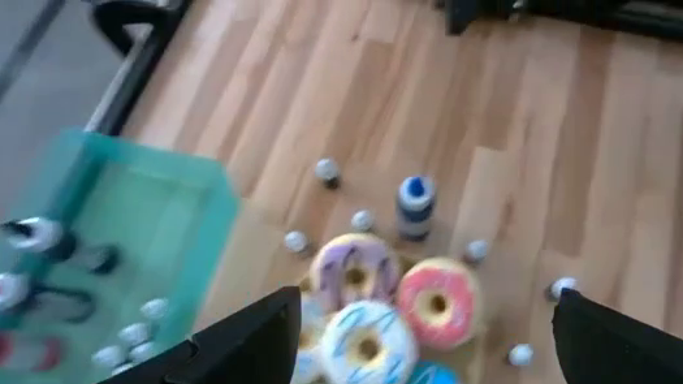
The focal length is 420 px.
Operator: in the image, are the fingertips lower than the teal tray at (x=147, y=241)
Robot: Yes.
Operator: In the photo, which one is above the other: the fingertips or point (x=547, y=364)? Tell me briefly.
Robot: The fingertips appear above point (x=547, y=364) in the photo.
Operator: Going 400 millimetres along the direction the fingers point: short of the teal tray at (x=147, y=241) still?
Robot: No.
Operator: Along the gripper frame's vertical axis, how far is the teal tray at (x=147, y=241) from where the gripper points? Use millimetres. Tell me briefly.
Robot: You'd move 101 millimetres down.
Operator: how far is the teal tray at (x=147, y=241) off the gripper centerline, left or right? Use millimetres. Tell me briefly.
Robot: 277 millimetres to the left, approximately.
